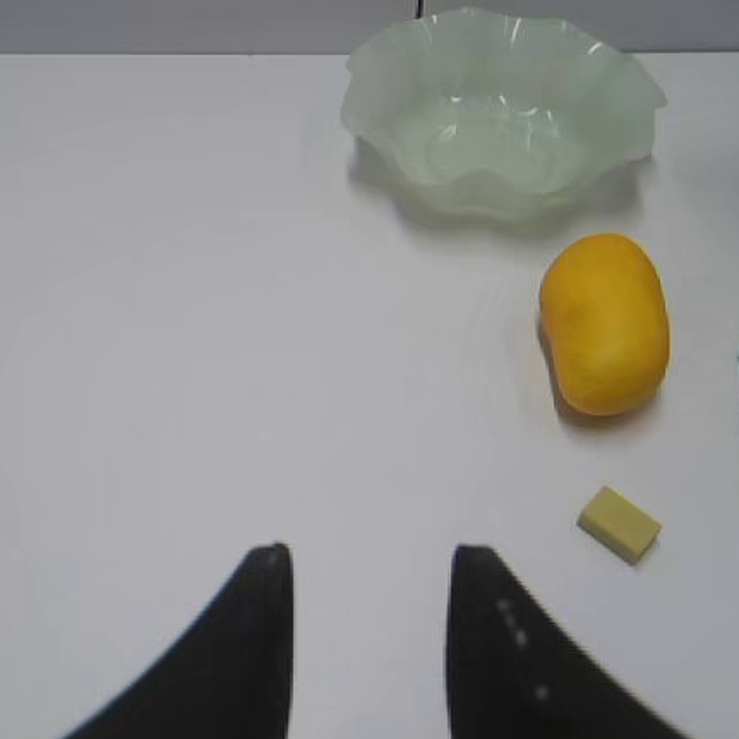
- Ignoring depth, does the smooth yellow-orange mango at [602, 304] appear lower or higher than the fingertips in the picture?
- higher
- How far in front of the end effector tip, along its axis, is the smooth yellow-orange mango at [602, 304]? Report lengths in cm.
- 31.7 cm
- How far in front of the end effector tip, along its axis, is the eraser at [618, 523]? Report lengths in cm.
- 24.4 cm
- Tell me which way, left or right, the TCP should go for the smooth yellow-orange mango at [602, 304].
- right
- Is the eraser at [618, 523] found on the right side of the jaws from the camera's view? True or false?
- true
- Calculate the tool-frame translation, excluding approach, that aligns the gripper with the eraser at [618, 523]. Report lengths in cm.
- right 12.0 cm, then down 12.6 cm
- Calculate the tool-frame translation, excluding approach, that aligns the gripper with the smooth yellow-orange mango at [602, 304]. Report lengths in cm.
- right 12.4 cm, then down 4.2 cm
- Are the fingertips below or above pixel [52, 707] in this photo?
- above
